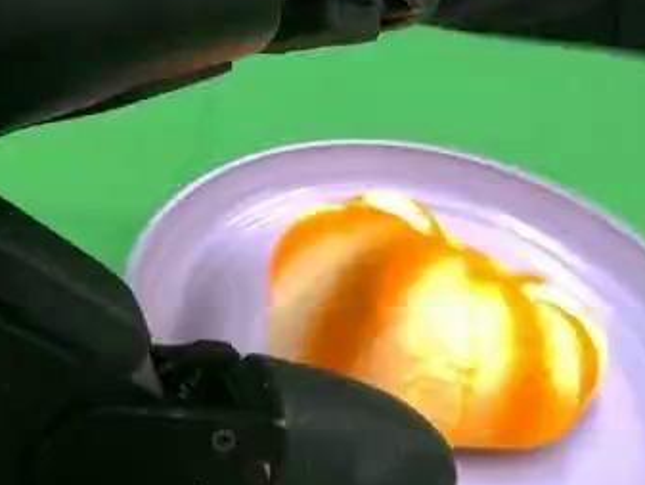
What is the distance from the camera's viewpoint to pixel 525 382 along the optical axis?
211 mm

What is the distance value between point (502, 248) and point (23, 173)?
188mm

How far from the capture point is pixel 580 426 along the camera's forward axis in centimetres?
23.0

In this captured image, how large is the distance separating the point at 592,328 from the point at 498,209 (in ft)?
0.21

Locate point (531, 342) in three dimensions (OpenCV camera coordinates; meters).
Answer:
(0.059, 0.028, 0.216)

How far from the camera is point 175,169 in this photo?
0.31m

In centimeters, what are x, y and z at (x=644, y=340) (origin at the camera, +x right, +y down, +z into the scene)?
(11.0, 3.4, 26.2)

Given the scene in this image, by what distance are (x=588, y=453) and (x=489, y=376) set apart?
0.04 m

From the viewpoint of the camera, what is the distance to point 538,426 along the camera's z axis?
0.696ft

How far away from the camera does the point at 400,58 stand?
431 mm

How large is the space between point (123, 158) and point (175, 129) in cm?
3.2

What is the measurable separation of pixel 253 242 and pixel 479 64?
0.23m

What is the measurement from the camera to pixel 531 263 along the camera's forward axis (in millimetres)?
287

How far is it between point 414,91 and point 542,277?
156 millimetres

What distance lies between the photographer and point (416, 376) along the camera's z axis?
20.4 centimetres

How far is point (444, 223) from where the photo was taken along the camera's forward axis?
298mm

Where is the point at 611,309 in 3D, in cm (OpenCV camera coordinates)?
(10.4, 2.4, 27.4)

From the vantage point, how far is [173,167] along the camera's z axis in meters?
0.31
